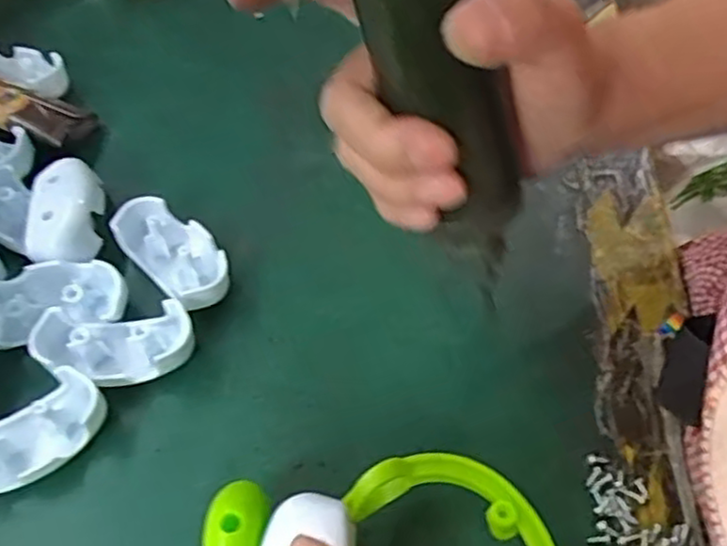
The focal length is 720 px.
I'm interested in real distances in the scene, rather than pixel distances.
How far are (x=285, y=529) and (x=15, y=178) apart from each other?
0.23 m

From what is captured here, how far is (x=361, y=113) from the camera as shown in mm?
222

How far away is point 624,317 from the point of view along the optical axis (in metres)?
0.34

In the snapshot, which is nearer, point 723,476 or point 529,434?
point 723,476

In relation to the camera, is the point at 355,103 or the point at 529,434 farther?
the point at 529,434

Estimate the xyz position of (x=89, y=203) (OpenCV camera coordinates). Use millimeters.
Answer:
(-138, -35, 363)

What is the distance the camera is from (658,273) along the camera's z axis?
0.36 metres

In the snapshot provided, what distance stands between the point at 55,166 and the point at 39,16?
6.80 inches

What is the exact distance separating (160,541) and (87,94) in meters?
0.27

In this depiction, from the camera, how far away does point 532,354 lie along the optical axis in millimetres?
334

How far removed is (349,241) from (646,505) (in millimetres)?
184

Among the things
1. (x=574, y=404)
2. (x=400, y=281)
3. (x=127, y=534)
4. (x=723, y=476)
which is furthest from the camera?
(x=400, y=281)

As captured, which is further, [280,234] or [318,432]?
[280,234]

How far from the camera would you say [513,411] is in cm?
31.7

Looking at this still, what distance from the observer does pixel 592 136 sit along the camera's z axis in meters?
0.26

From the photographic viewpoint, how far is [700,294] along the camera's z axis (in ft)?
1.12

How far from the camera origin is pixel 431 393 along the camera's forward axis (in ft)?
1.06

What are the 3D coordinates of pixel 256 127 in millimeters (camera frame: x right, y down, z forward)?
(-61, -83, 412)

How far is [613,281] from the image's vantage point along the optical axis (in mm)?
355

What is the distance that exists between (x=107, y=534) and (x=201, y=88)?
0.25 meters

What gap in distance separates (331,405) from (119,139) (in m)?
0.20

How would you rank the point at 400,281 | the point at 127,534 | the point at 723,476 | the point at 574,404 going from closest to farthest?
the point at 723,476 < the point at 127,534 < the point at 574,404 < the point at 400,281

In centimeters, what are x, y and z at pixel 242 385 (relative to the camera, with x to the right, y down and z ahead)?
(-5.5, 5.1, 32.5)
